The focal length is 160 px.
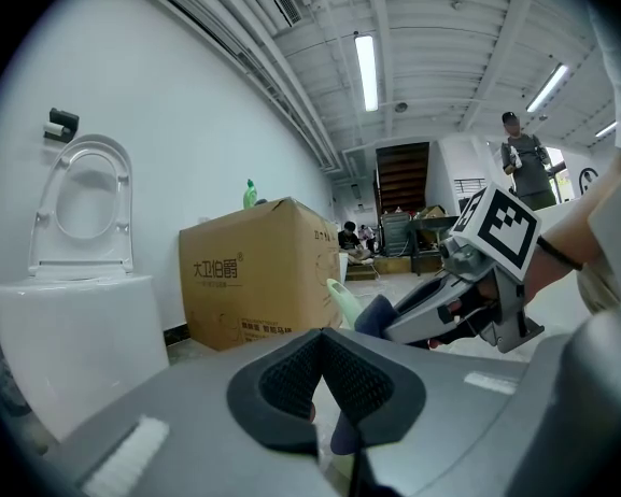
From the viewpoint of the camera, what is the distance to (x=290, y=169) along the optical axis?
223.7 centimetres

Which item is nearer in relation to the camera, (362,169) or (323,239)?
(323,239)

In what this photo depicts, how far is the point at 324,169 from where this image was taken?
363.6cm

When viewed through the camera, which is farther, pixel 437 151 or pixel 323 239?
pixel 437 151

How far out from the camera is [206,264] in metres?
0.70

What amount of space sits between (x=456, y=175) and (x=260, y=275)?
4546 mm

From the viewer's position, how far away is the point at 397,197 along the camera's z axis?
13.317 ft

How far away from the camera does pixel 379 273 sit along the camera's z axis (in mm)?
2804

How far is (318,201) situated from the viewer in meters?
3.25

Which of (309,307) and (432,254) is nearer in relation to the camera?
(309,307)

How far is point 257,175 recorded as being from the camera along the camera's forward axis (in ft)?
5.19

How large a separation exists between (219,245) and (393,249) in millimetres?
2901

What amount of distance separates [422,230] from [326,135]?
7.529 feet

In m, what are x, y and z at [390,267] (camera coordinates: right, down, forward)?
(1.441, 0.345, 2.737)

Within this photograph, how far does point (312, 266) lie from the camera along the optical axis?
1.974 ft

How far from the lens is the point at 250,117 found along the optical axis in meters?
1.45

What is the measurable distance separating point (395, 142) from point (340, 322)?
3593 millimetres

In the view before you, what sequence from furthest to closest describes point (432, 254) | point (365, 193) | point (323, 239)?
point (365, 193)
point (432, 254)
point (323, 239)

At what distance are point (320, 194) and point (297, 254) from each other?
312.5cm

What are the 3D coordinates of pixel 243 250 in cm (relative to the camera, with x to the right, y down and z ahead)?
(-25.2, 0.6, 59.7)

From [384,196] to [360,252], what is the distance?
222.3cm

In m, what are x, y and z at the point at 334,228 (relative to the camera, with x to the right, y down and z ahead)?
(0.134, -0.114, 0.915)

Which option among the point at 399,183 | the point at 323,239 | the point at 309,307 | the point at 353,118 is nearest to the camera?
the point at 309,307
